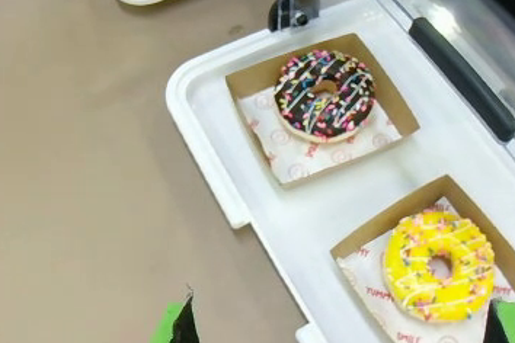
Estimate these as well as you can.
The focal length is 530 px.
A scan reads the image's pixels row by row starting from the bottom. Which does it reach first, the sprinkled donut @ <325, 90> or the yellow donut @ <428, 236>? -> the yellow donut
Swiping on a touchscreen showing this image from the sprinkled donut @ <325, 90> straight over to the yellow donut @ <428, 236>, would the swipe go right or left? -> right
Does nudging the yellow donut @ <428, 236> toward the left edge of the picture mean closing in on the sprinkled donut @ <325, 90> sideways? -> yes
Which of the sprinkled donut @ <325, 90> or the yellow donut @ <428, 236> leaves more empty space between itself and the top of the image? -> the yellow donut
